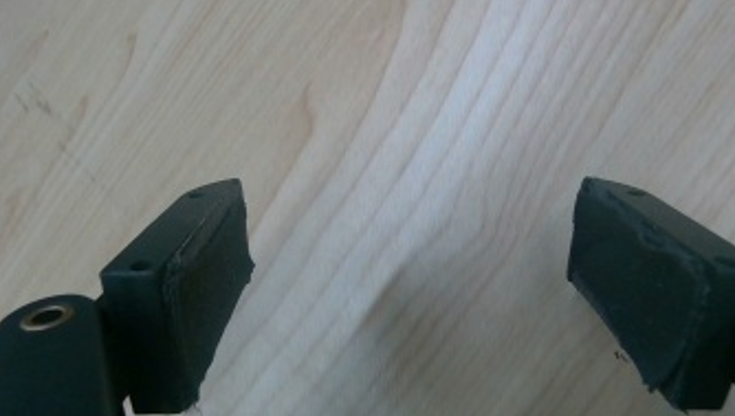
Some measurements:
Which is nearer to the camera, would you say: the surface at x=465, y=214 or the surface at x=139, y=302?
The surface at x=139, y=302
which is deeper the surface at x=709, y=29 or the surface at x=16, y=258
The surface at x=16, y=258
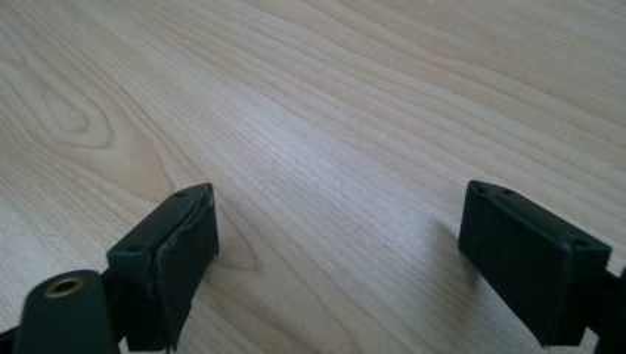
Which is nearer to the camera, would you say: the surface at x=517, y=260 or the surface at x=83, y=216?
The surface at x=517, y=260
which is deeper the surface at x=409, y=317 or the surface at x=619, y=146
The surface at x=619, y=146
